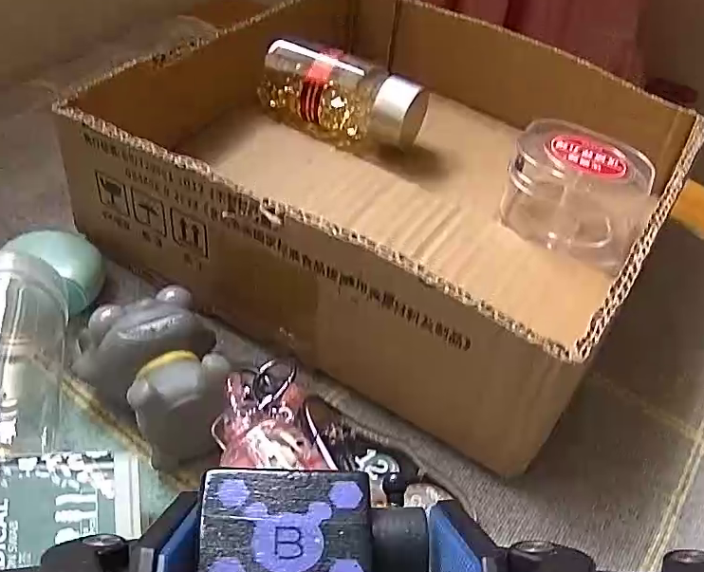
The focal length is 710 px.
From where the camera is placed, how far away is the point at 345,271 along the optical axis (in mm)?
253

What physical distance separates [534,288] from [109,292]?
0.203m

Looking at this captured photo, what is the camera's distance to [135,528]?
201mm

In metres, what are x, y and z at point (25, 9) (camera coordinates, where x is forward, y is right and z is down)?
(0.453, -0.237, -0.209)

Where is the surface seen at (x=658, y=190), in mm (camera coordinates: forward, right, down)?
(415, 194, -63)

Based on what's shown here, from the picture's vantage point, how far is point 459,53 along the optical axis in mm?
447

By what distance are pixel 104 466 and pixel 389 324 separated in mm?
111

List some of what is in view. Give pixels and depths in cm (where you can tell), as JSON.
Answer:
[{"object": "pink keychain", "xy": [268, 431], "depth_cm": 24.7}, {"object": "box", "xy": [344, 267], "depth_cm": 25.1}, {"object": "green medical pack", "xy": [32, 514], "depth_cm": 19.7}, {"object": "clear round jar", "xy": [580, 191]}, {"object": "black toy block car", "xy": [287, 541], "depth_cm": 11.4}, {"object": "green cap", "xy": [66, 263]}]

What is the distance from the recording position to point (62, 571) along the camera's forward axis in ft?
0.276

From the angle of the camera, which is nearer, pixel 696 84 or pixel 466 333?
pixel 466 333

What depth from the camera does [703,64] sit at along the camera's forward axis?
1.224 meters

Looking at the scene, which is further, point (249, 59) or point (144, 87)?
point (249, 59)

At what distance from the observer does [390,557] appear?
119mm

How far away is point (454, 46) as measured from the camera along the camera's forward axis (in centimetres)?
44.6

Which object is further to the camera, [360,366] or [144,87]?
[144,87]

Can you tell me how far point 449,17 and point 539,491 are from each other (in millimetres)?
307

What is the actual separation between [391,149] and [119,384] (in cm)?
21.9

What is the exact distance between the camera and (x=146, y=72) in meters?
0.340
